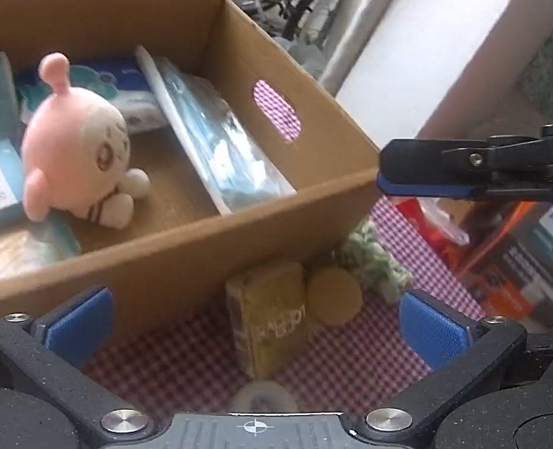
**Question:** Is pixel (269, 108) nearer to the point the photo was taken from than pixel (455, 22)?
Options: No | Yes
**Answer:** Yes

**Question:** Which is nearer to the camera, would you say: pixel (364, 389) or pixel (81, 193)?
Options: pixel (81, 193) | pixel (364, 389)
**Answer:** pixel (81, 193)

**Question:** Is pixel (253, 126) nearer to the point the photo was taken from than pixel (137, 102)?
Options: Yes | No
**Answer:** No

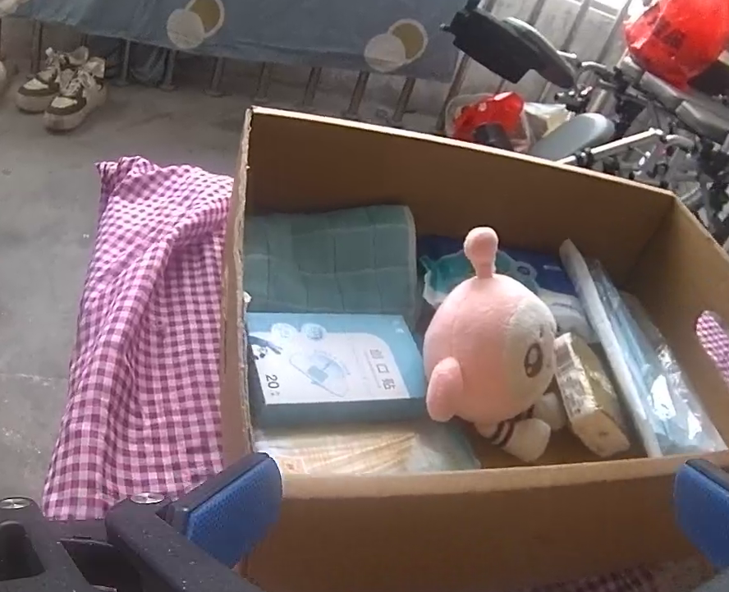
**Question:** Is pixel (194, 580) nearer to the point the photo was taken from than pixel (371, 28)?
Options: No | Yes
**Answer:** Yes

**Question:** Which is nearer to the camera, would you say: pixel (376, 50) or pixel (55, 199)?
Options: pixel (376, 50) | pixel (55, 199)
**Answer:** pixel (55, 199)

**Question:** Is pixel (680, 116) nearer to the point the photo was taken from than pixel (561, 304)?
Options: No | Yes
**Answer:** No

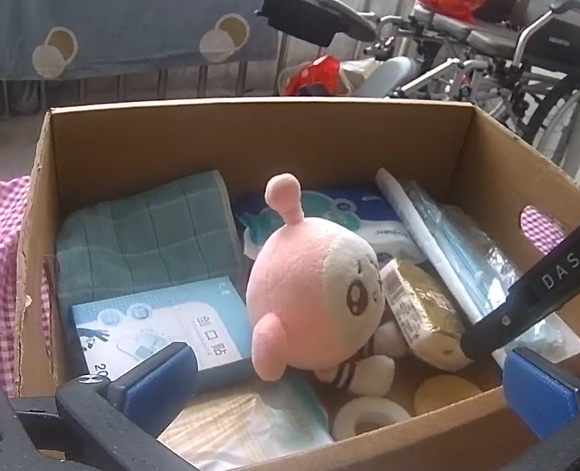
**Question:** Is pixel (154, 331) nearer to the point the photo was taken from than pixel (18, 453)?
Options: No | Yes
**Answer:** No

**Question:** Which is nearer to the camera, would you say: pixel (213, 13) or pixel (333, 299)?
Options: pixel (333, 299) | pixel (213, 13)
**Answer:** pixel (333, 299)

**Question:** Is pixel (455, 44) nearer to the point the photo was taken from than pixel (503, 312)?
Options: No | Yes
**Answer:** No

